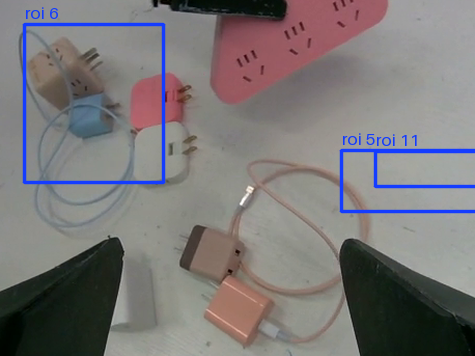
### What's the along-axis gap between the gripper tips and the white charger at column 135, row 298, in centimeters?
9.2

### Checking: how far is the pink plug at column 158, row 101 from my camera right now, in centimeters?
44.0

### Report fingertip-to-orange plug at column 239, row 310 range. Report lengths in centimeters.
18.7

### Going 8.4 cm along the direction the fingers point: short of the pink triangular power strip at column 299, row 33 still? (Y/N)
Y

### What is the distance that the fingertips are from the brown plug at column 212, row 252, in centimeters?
20.2

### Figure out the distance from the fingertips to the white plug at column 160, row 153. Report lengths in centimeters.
28.4

